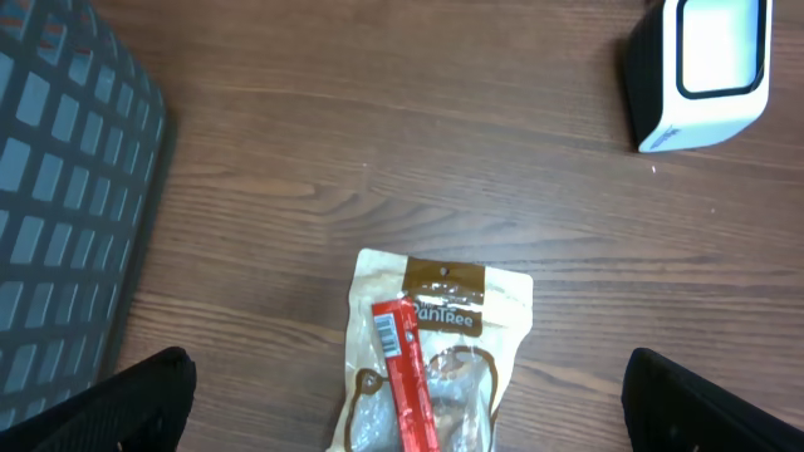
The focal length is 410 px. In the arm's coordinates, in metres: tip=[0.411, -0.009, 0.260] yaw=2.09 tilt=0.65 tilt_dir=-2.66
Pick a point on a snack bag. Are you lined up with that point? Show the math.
Snack bag: at (470, 299)
Spot straight below the gripper: (393, 327)
Gap right in the picture: about 0.065 m
Gap up in the picture: about 0.023 m
Picture right, in the arm's axes = (cos(yaw), sin(yaw)) = (cos(2.09), sin(2.09)) = (-0.496, 0.868)
Picture up, in the arm's axes = (-sin(yaw), cos(yaw)) = (-0.868, -0.496)
Move = gap right * picture right + gap up * picture up = 0.065 * (-0.496, 0.868) + 0.023 * (-0.868, -0.496) = (-0.052, 0.045) m
Target = tip + move = (0.411, -0.009) + (-0.052, 0.045) = (0.359, 0.036) m
Distance to move = sqrt((-0.052)^2 + 0.045^2) = 0.069 m
Lined up (within 0.02 m)? 0.069 >= 0.02, so no
